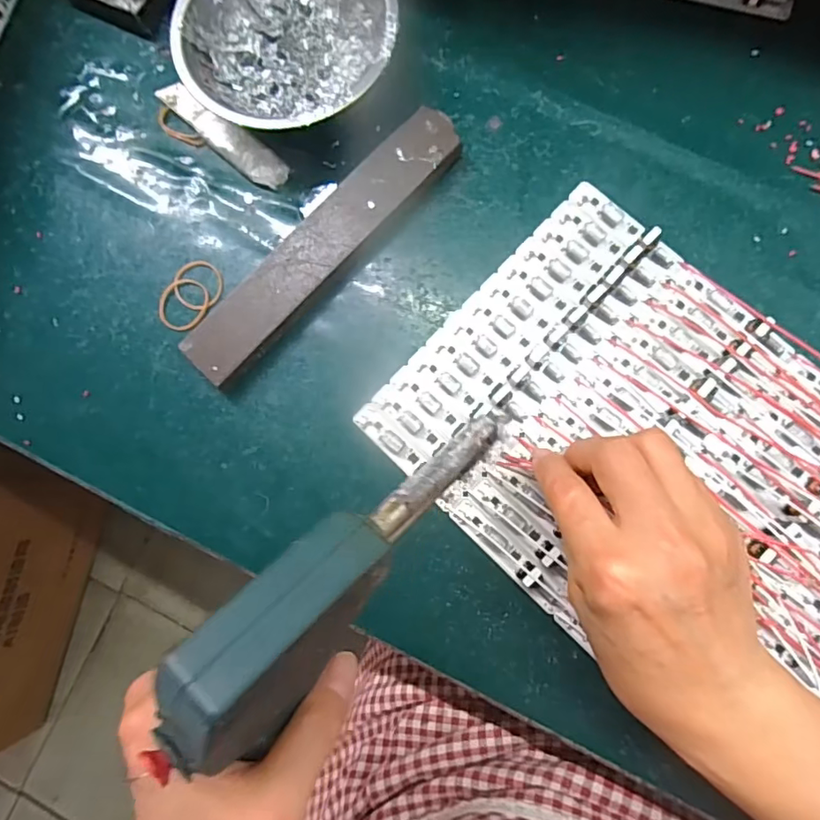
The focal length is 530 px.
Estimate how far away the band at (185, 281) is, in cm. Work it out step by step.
Opposite edges: (199, 260), (199, 312)
True size: about 3.2 cm
Size in the image = 312 - 260 = 52 px
Depth = focal length * true size / size in the image = 530 * 3.2 / 52 = 32.6 cm
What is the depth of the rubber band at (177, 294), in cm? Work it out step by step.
Opposite edges: (201, 283), (164, 326)
True size: about 3.4 cm
Size in the image = sqrt((201 - 164)^2 + (326 - 283)^2) = 57 px
Depth = focal length * true size / size in the image = 530 * 3.4 / 57 = 31.6 cm
